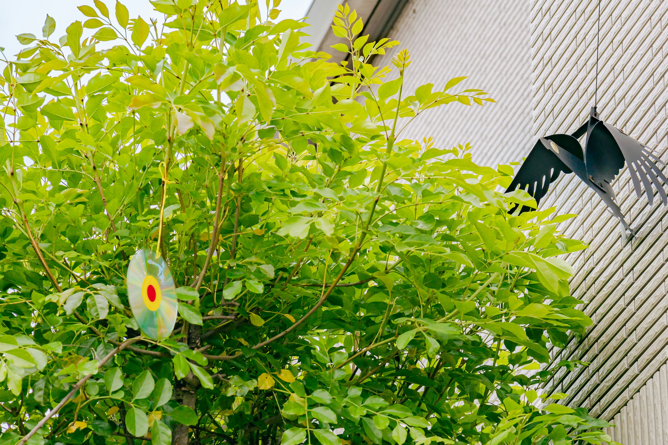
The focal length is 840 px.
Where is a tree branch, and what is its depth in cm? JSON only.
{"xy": [214, 229], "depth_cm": 119.6}
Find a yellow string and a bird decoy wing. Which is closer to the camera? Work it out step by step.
Yellow string: at (162, 206), depth ≈ 108.8 cm
Bird decoy wing: at (544, 167), depth ≈ 187.4 cm
Depths: 108.8 < 187.4
Closer to the camera: yellow string
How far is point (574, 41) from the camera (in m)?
2.070
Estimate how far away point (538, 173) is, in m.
1.890
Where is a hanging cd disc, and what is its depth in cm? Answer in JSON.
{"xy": [151, 294], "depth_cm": 106.8}
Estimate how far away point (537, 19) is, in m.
2.314
